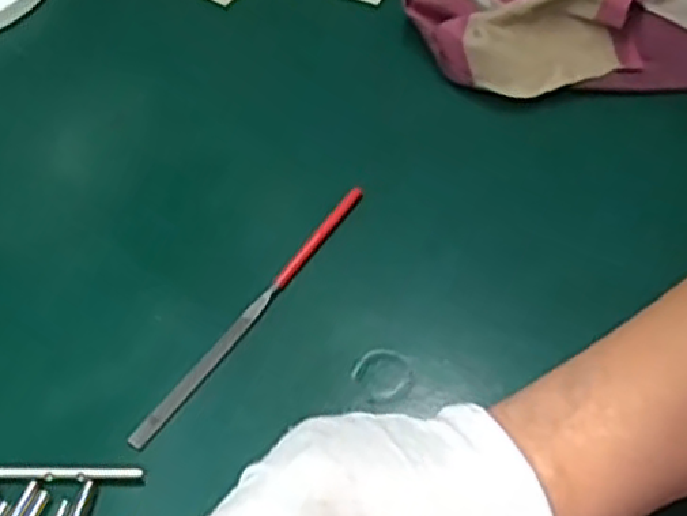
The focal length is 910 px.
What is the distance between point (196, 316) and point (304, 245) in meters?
0.060

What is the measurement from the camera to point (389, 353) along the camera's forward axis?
1.305 ft

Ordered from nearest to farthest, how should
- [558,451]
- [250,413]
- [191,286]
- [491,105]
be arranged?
1. [558,451]
2. [250,413]
3. [191,286]
4. [491,105]

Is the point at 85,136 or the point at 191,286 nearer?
the point at 191,286

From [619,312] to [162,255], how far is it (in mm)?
215

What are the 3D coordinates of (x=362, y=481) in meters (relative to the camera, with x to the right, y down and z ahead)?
(0.005, 0.063, 0.261)

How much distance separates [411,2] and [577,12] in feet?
0.297

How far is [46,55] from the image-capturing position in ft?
1.720

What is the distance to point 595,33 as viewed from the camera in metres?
0.473

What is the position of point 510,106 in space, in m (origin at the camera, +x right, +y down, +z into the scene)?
(0.087, -0.078, 0.473)

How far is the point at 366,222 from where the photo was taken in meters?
0.444

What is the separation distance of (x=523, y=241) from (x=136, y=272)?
0.184 m

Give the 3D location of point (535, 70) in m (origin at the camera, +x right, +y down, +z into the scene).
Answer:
(0.099, -0.097, 0.471)

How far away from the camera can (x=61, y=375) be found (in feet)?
1.320

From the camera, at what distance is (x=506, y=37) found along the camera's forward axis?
475 millimetres

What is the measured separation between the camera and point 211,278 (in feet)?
1.418

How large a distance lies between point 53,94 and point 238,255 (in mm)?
156

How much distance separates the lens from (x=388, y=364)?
1.296 ft

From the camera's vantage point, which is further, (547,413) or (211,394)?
(211,394)

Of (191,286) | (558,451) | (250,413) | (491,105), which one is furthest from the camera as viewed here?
(491,105)

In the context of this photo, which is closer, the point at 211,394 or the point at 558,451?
the point at 558,451

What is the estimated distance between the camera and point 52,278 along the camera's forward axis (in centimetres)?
43.3

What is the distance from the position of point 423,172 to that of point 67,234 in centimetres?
18.0
